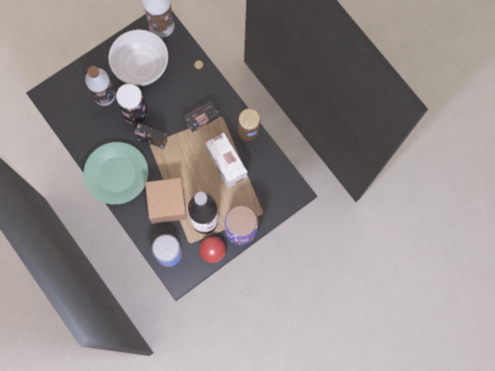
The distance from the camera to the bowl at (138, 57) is 2.25 m.
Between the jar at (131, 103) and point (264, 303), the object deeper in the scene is point (264, 303).
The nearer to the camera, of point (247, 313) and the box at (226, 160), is the box at (226, 160).
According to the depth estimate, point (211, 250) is 2.05 m from the camera.
